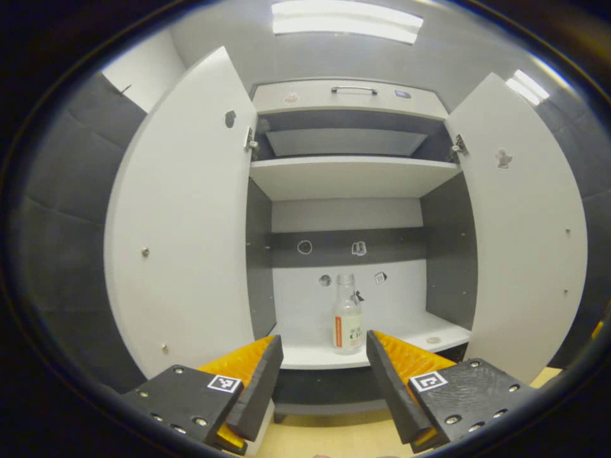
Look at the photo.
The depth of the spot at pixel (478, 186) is 30.2 cm.
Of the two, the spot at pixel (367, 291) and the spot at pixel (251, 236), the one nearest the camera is the spot at pixel (251, 236).
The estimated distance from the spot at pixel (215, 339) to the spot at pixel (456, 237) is 56.0 cm.
